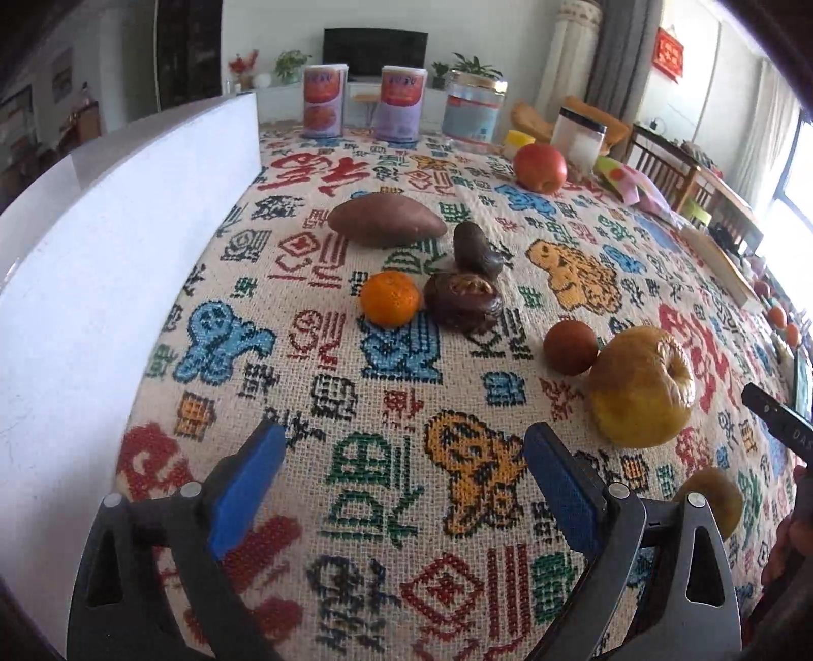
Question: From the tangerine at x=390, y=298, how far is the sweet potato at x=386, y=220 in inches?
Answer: 2.7 inches

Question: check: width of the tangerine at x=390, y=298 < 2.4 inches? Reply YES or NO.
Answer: YES

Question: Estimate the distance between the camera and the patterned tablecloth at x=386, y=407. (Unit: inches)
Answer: 5.6 inches

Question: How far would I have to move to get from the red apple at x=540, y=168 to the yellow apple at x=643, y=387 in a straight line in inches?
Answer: 11.8 inches

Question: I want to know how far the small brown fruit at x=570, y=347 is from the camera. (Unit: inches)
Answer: 5.9 inches

